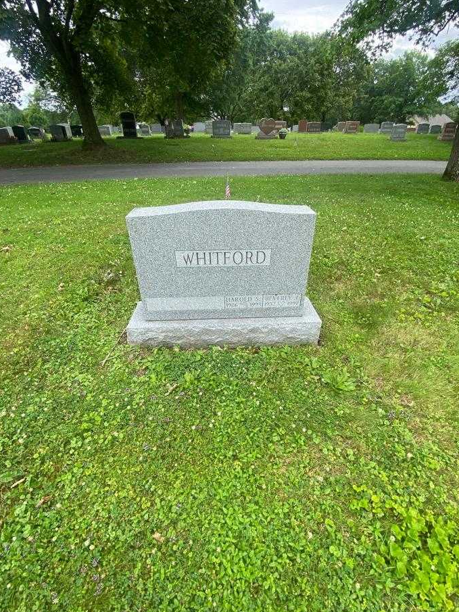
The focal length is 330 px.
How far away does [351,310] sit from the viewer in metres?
4.45

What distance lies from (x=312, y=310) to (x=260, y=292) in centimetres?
70

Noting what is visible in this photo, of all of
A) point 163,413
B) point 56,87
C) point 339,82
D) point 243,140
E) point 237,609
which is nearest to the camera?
point 237,609

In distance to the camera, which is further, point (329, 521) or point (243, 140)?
point (243, 140)

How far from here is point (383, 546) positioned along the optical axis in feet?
6.70

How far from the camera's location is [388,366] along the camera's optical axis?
3438 mm

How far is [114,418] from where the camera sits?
2.95 meters

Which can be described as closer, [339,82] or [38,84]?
[38,84]

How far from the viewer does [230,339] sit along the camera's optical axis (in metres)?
3.74

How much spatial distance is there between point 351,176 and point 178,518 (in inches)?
485

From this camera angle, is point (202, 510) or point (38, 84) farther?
point (38, 84)

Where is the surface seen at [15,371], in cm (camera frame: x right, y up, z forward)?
(-228, -70, 349)

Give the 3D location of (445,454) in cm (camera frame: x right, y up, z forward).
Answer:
(175, -120, 258)

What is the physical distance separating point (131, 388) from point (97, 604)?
167 centimetres

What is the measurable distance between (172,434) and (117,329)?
5.79 ft

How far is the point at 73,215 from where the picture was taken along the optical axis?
762 centimetres

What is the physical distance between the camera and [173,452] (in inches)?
104

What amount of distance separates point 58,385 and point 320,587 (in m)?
2.82

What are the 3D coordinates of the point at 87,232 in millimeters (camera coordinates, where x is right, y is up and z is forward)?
(-2855, 1466, 6619)

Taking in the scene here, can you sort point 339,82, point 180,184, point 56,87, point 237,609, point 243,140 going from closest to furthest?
point 237,609
point 180,184
point 56,87
point 243,140
point 339,82

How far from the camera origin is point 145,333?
3.67 m

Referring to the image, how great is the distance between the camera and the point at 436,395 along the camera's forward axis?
10.1ft

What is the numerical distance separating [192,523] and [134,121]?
103 ft
